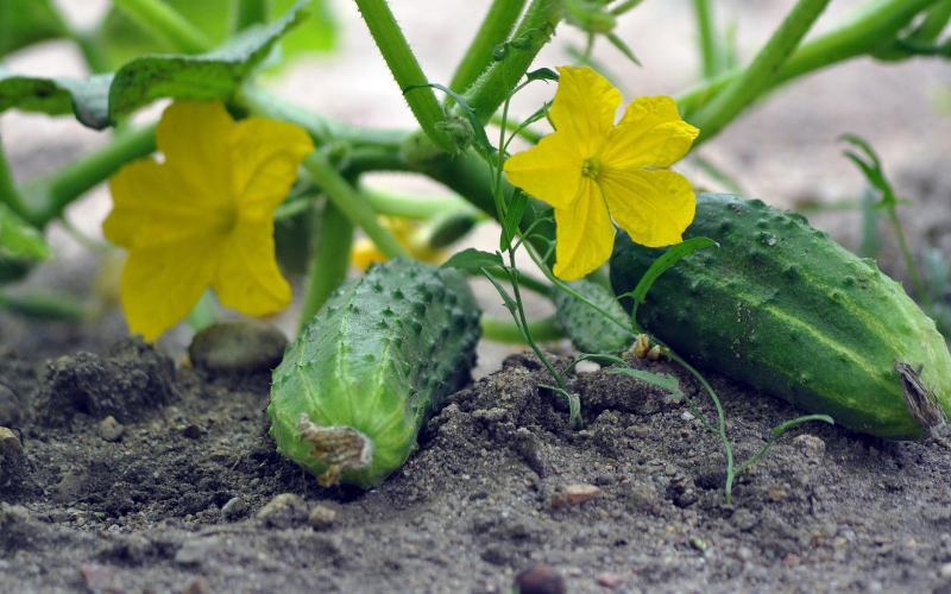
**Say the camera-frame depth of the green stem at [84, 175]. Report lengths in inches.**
16.2 inches

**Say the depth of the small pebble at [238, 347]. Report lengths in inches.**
13.6 inches

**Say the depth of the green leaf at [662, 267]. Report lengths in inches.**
11.4 inches

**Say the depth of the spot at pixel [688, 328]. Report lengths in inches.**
12.0 inches

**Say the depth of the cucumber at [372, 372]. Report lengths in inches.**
10.8 inches

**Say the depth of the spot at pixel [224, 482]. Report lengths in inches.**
11.4 inches

